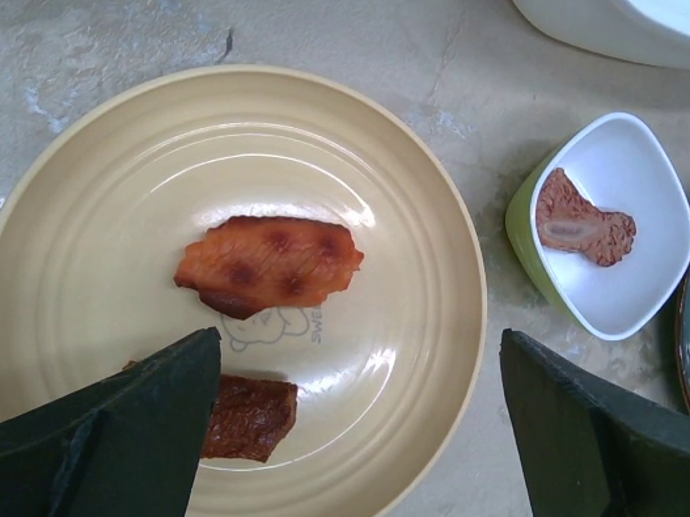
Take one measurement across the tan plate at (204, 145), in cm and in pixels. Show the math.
Actual size: about 19.6 cm
Opposite edges: (42, 154), (438, 454)
Size in the image = sqrt((438 - 42)^2 + (454 - 154)^2) = 497 px
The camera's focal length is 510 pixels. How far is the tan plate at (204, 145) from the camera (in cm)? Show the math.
Distance from the camera = focal length * actual size / size in the image = 510 * 19.6 / 497 = 20.1 cm
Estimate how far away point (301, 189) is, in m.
0.23
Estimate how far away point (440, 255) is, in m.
0.25
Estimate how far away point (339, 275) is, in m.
0.22
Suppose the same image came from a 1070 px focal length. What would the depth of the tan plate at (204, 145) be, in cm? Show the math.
Distance from the camera = focal length * actual size / size in the image = 1070 * 19.6 / 497 = 42.2 cm
